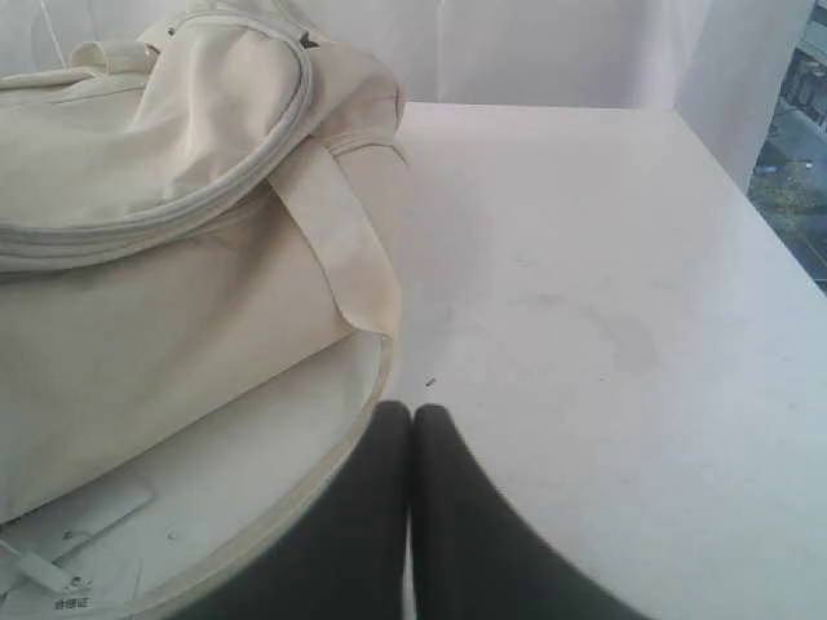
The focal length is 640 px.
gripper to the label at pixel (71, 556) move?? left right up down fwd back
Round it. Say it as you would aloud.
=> fourteen centimetres to the left, thirteen centimetres down, twelve centimetres forward
